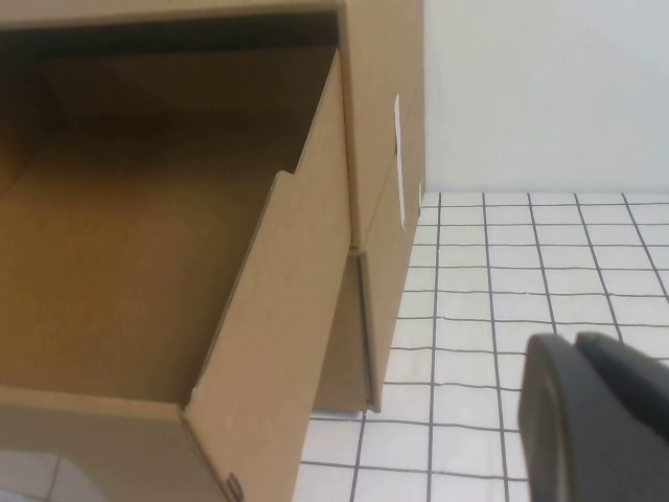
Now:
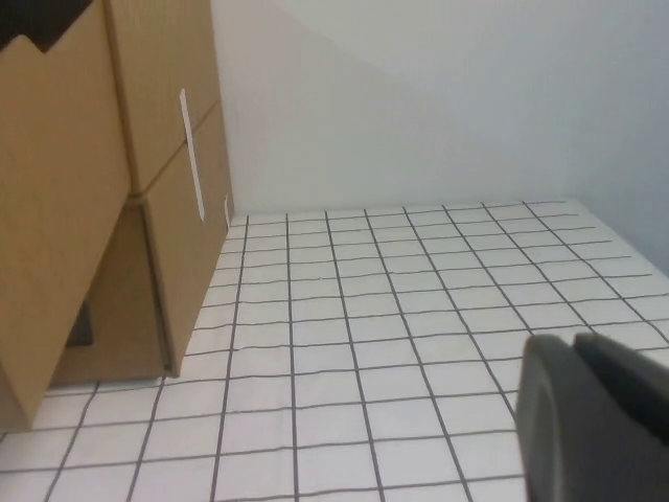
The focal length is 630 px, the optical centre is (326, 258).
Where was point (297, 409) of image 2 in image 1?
[509, 481]
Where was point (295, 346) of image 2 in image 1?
[502, 389]
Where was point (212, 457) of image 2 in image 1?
out of view
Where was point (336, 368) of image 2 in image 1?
hidden
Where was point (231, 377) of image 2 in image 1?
[434, 422]
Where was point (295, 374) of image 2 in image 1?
[504, 430]
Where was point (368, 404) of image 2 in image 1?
hidden
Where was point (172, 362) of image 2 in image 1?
[375, 397]
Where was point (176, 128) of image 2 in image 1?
[389, 145]
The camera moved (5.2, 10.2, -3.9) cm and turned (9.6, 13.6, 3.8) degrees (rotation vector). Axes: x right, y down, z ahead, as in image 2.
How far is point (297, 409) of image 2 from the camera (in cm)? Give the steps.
In image 1: (509, 481)
Lens distortion: small
Corrected for the turn = (509, 481) rotated by (-9.6, -13.6, -3.8) degrees = (380, 587)
Shift in y = 587 - 409 = 178 px
Pixels from centre = 587 - 258 = 329 px
Depth = (focal length * move down - pixels from centre * move ahead) / shift = (630 * 10.2 - 329 * (-3.9)) / 178 = (6426 - (-1283.1)) / 178 = 7709.1 / 178 = 43.3 cm
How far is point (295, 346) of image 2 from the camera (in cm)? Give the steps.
In image 1: (502, 389)
Lens distortion: small
Corrected for the turn = (502, 389) rotated by (-9.6, -13.6, -3.8) degrees = (364, 490)
Shift in y = 490 - 346 = 144 px
Pixels from centre = 490 - 258 = 232 px
Depth = (focal length * move down - pixels from centre * move ahead) / shift = (630 * 10.2 - 232 * (-3.9)) / 144 = (6426 - (-904.8)) / 144 = 7330.8 / 144 = 50.9 cm
